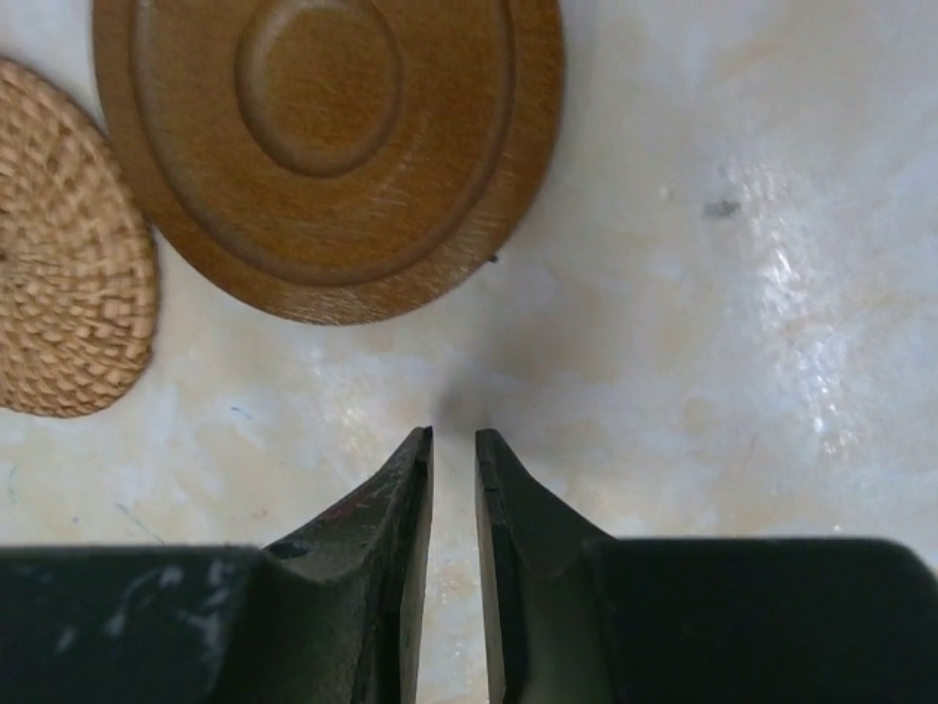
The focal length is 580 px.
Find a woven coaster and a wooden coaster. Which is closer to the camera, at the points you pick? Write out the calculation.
Woven coaster: pixel (76, 245), depth ≈ 15.9 cm
Wooden coaster: pixel (337, 154), depth ≈ 13.0 cm
Compare the depths: 13.0 < 15.9
Answer: wooden coaster
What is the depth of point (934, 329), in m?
0.12
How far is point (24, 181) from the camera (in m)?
0.16
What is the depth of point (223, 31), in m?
0.13
